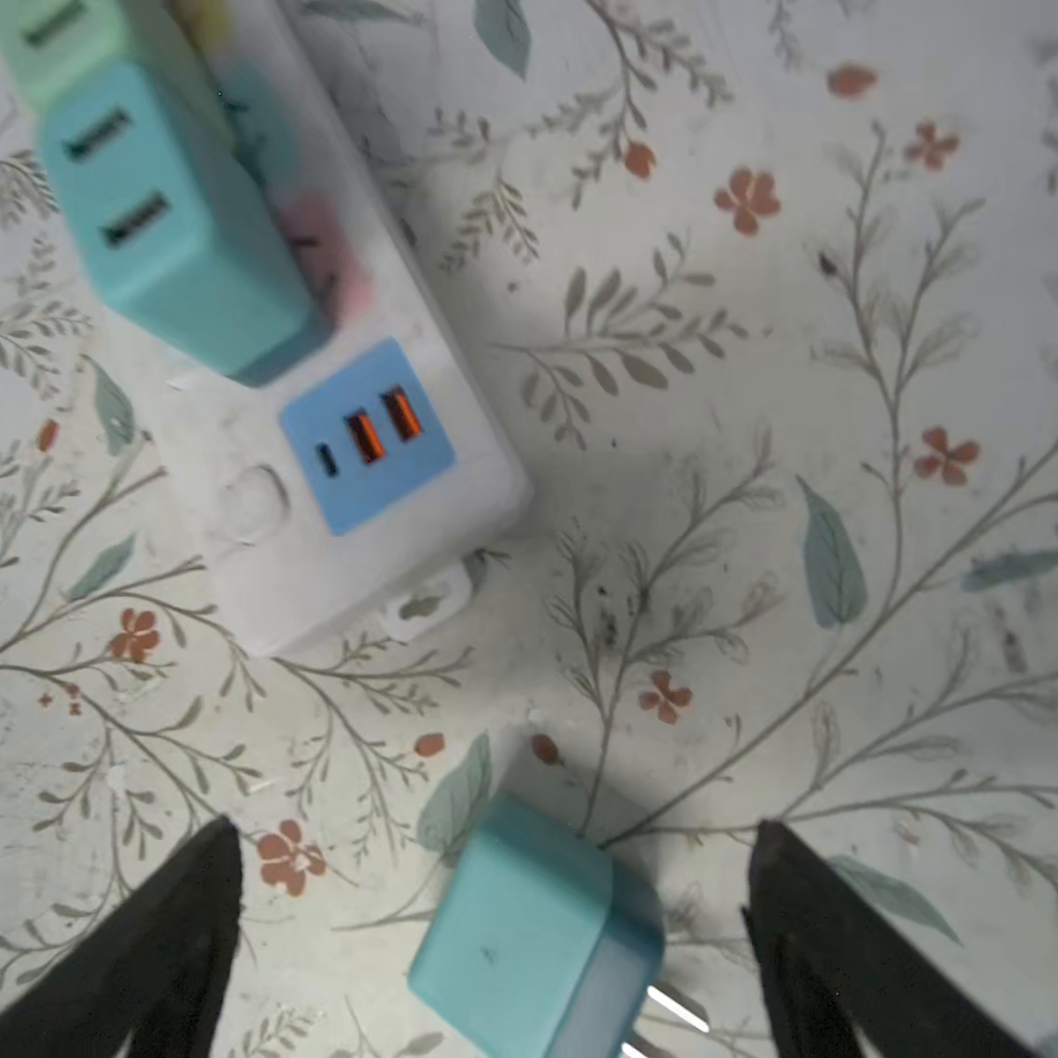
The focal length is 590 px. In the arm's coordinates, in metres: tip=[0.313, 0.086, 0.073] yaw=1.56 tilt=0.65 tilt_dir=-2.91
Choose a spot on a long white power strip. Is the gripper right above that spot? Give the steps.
Long white power strip: pixel (266, 515)
Going straight down, the gripper lands at: (531, 761)
Offset right in the image ≈ -0.059 m
Offset up in the image ≈ 0.057 m
Image right, in the arm's axes = (cos(yaw), sin(yaw)) = (cos(1.56), sin(1.56)) = (0.011, 1.000)
Image up, in the arm's axes = (-sin(yaw), cos(yaw)) = (-1.000, 0.011)
Move = offset right * image right + offset up * image up = -0.059 * (0.011, 1.000) + 0.057 * (-1.000, 0.011) = (-0.058, -0.058) m
New position = tip + move = (0.313, 0.086) + (-0.058, -0.058) = (0.255, 0.028) m
Length of the move = sqrt((-0.058)^2 + (-0.058)^2) = 0.082 m
Lined up (within 0.02 m)? 0.082 >= 0.02, so no
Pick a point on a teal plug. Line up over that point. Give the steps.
Teal plug: pixel (533, 926)
Going straight down, the gripper lands at: (531, 761)
Offset right in the image ≈ 0.002 m
Offset up in the image ≈ -0.025 m
Image right, in the arm's axes = (cos(yaw), sin(yaw)) = (cos(1.56), sin(1.56)) = (0.011, 1.000)
Image up, in the arm's axes = (-sin(yaw), cos(yaw)) = (-1.000, 0.011)
Move = offset right * image right + offset up * image up = 0.002 * (0.011, 1.000) + (-0.025) * (-1.000, 0.011) = (0.025, 0.002) m
New position = tip + move = (0.313, 0.086) + (0.025, 0.002) = (0.338, 0.088) m
Length of the move = sqrt(0.025^2 + 0.002^2) = 0.025 m
Lined up already (within 0.02 m)? 0.025 >= 0.02, so no
